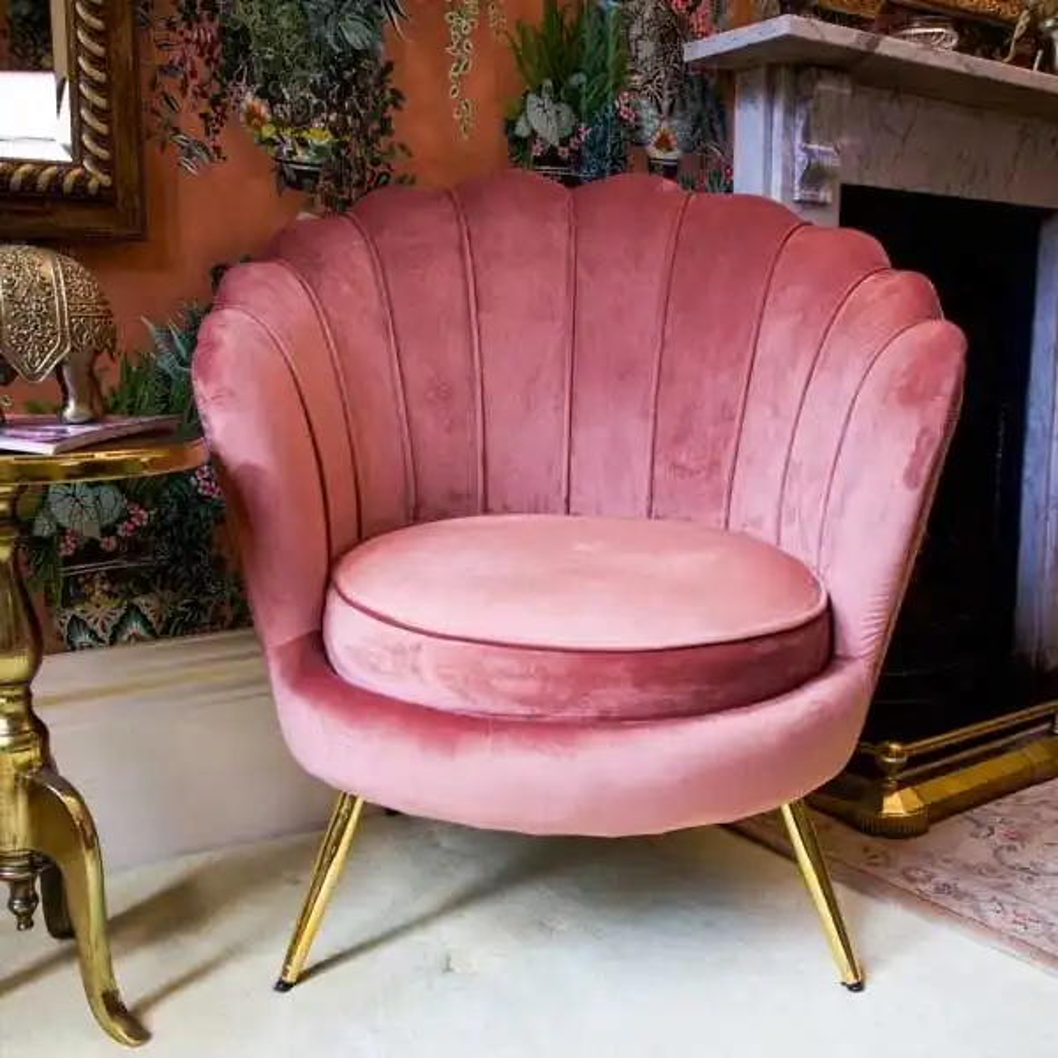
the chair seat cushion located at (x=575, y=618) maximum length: 50 cm
